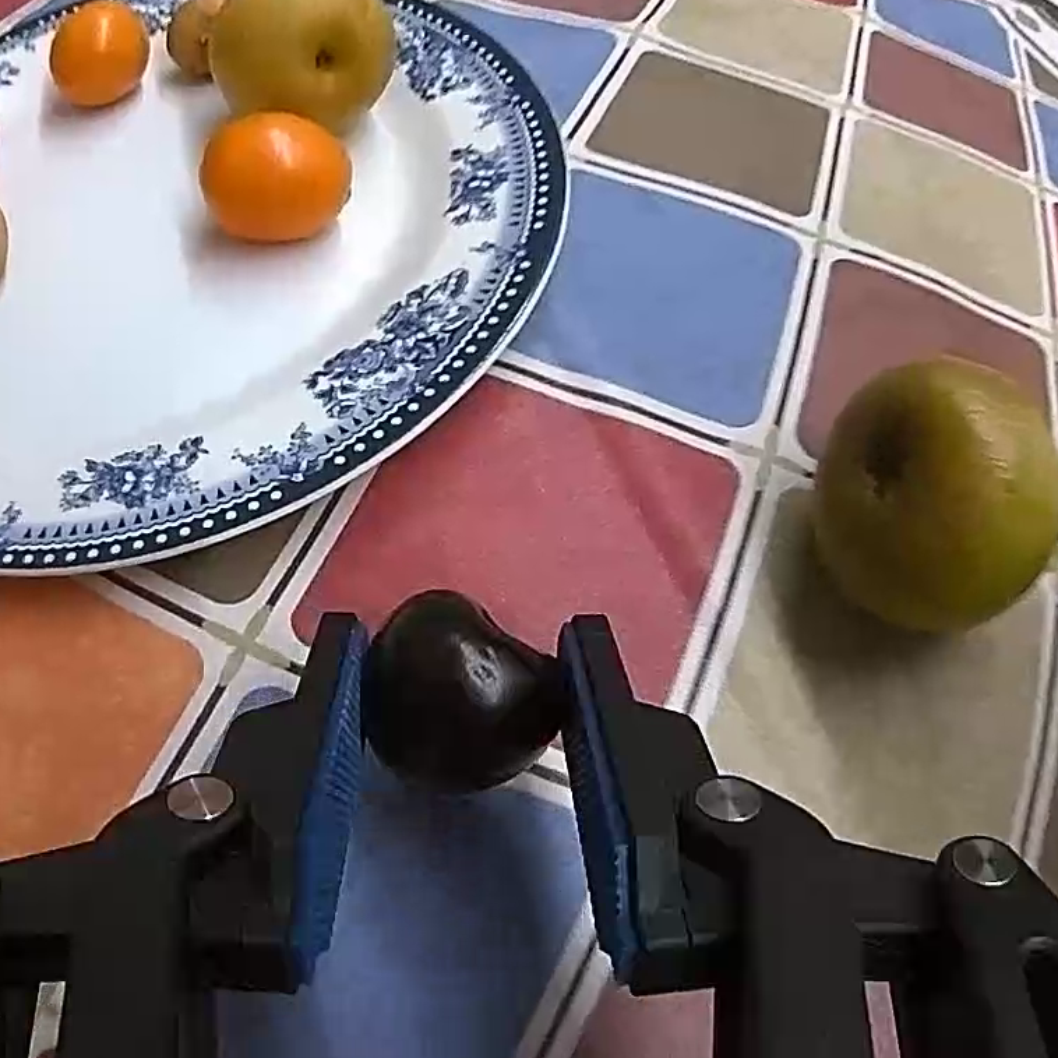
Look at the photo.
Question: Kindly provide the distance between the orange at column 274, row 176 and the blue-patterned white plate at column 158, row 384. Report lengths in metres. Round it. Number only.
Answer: 0.05

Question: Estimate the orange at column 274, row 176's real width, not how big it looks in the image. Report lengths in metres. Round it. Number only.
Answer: 0.03

